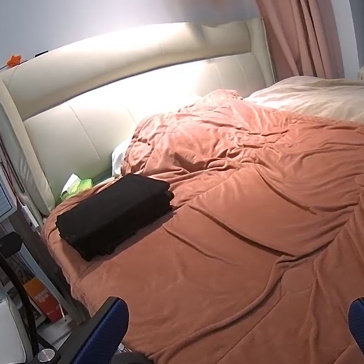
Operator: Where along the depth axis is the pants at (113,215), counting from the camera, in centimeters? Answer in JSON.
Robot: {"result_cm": 48.9}
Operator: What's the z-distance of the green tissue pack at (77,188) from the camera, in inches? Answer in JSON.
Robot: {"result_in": 31.7}
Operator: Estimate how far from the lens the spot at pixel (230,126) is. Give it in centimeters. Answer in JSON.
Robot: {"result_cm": 80.1}
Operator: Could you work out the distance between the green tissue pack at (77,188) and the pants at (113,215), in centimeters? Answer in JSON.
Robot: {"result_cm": 37.8}
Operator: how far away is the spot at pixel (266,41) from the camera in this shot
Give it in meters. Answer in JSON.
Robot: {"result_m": 1.255}
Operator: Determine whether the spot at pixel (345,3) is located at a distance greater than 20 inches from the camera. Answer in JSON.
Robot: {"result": true}
